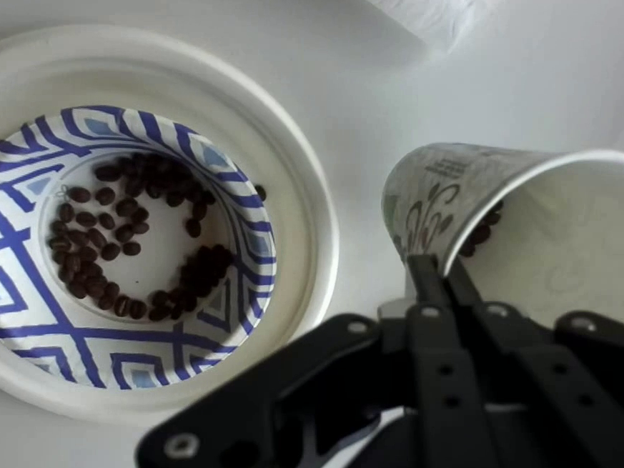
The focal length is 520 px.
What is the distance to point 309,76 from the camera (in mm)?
272

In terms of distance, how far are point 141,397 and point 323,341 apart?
230 millimetres

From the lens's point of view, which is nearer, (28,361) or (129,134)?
(129,134)

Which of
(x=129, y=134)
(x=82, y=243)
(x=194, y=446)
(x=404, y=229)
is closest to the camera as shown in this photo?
(x=194, y=446)

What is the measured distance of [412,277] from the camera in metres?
0.155

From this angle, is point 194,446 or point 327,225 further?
point 327,225

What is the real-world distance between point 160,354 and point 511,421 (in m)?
0.243

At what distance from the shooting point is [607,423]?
0.262 feet

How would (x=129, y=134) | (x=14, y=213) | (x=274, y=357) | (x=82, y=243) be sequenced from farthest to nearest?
(x=82, y=243) > (x=14, y=213) > (x=129, y=134) > (x=274, y=357)

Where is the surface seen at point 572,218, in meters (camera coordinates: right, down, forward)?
(0.105, -0.006, 0.206)

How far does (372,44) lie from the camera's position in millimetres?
269

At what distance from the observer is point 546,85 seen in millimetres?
285

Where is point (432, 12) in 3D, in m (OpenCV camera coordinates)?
(0.057, -0.104, 0.241)

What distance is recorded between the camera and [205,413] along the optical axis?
95 mm

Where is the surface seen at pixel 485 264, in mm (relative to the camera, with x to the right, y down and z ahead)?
(84, 14, 248)

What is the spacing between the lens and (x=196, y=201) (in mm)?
290

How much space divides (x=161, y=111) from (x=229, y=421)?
200 mm

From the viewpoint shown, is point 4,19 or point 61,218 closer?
point 4,19

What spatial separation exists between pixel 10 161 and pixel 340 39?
0.544ft

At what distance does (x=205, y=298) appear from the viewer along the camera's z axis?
1.020ft

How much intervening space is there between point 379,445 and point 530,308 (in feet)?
0.503

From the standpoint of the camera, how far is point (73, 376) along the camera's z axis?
0.944ft

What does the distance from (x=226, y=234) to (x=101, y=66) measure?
0.104 m
